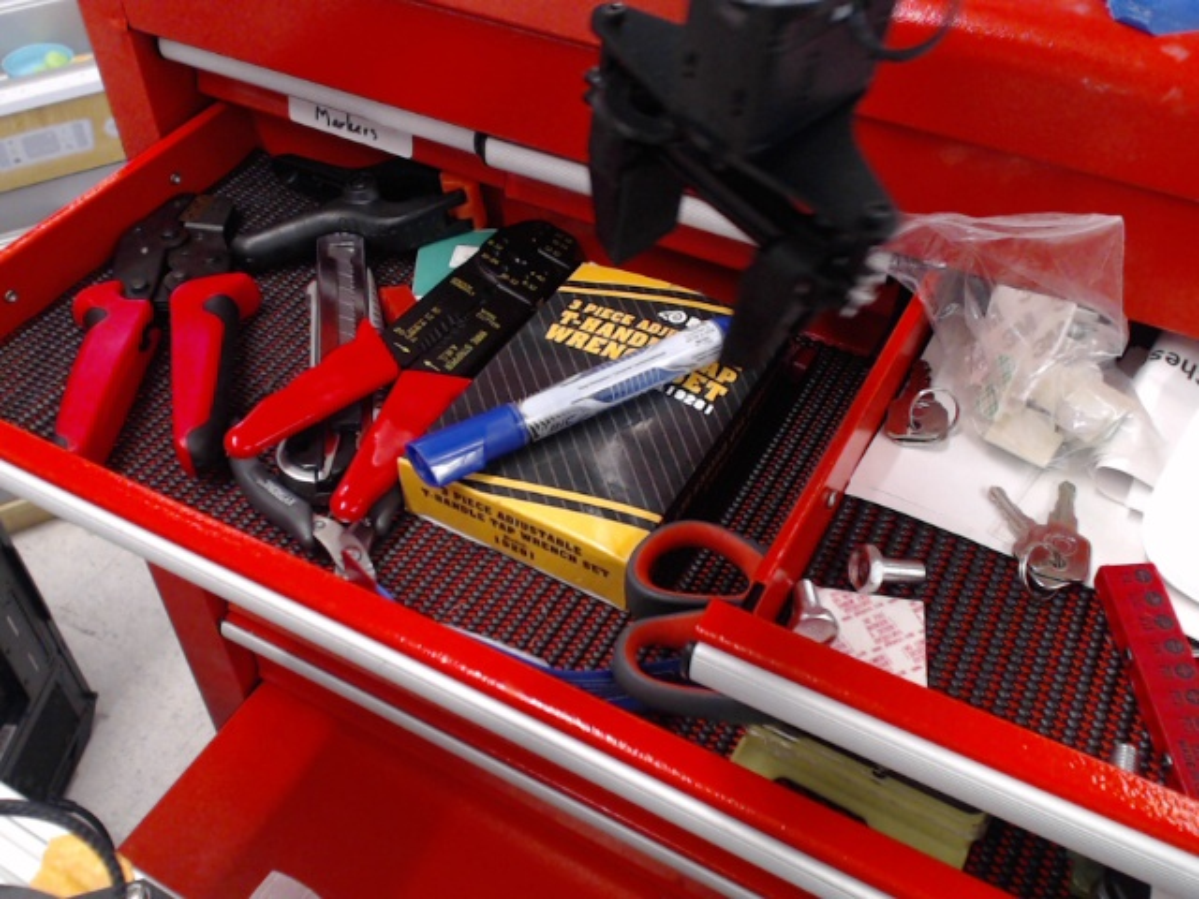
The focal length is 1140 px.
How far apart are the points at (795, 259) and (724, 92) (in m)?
0.042
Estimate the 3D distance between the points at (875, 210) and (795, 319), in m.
0.059
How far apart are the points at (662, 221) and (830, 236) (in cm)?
8.2
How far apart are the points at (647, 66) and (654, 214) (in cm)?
5.9
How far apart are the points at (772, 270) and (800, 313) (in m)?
0.042
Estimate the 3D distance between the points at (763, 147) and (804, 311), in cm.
5.9
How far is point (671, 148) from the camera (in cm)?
29.7
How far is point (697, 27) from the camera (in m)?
0.255
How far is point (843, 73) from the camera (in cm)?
27.0
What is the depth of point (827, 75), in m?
0.265
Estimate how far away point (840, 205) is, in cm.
26.2
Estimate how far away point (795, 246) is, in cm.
27.3
